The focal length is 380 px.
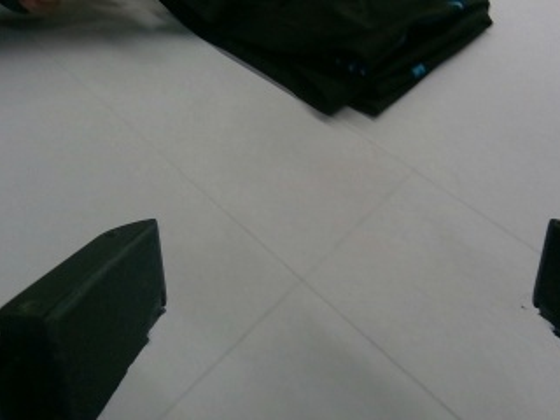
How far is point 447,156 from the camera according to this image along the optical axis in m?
0.217

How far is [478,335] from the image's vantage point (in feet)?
0.526

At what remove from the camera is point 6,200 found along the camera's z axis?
8.10 inches

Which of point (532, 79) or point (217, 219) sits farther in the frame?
point (532, 79)

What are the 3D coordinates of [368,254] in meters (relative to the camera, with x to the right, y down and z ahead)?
(0.044, 0.022, 0.184)

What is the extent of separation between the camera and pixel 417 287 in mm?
173

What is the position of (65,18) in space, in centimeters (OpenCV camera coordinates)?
(-15.9, -14.3, 29.6)

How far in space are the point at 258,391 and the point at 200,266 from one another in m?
0.061

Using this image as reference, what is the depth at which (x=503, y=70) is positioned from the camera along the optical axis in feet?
0.849

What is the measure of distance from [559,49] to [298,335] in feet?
0.954

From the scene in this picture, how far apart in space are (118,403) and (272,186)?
119mm

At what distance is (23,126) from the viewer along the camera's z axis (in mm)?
235

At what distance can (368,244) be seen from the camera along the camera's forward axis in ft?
0.613

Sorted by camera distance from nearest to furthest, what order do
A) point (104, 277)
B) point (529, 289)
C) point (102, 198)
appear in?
point (104, 277), point (529, 289), point (102, 198)

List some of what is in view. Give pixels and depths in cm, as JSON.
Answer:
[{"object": "garment", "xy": [336, 44], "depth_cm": 22.0}]

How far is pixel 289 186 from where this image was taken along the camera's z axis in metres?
0.207

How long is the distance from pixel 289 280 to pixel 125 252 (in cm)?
11.0

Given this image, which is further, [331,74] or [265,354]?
[331,74]
